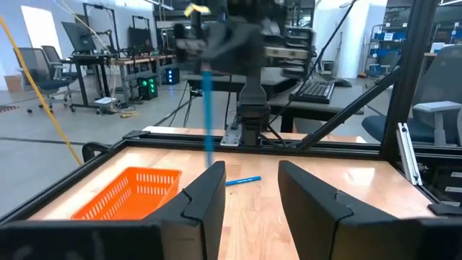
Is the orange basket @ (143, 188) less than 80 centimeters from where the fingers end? yes
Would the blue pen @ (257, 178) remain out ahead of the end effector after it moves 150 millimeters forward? yes
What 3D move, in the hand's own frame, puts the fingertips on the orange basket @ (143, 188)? Go 186 millimeters left, 202 millimeters down and 292 millimeters forward.
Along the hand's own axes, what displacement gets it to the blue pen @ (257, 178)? In the gripper frame, the offset from the fingertips to the blue pen @ (257, 178) is 43 millimeters right, 218 millimeters down and 357 millimeters forward.
